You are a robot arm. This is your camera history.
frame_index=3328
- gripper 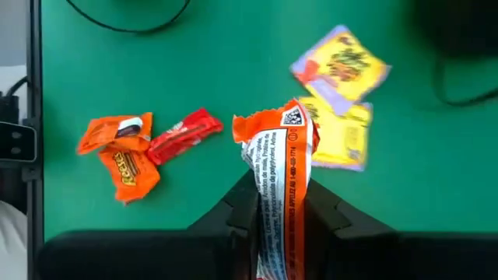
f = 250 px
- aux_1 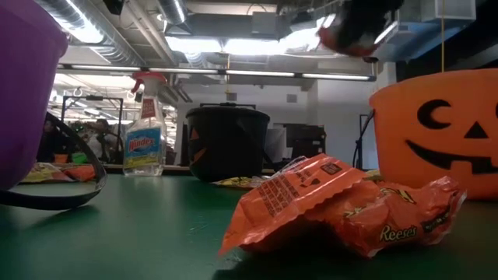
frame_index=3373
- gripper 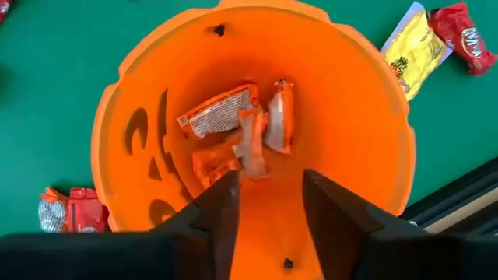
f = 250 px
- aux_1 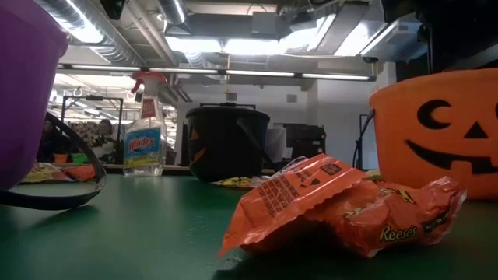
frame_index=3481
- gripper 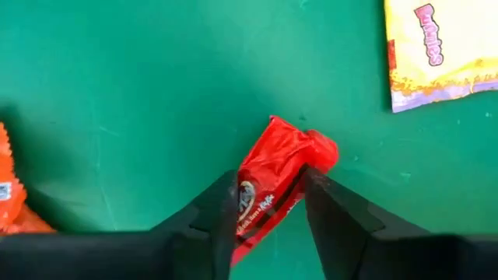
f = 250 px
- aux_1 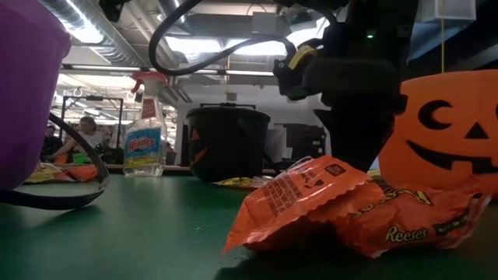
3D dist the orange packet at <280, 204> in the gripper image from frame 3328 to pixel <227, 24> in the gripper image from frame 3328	11.2 in
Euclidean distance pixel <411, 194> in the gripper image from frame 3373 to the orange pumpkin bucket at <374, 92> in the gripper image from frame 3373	8.2 in
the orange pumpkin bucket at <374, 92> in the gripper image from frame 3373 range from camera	5.8 in
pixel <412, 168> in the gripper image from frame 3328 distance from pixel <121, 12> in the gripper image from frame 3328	15.7 in
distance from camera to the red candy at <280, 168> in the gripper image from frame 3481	3.8 in
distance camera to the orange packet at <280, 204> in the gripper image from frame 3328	3.2 in
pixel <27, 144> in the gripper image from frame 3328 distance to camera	11.5 in
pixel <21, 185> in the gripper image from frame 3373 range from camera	10.2 in
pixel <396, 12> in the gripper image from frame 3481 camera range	3.8 in
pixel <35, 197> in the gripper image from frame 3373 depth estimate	10.3 in
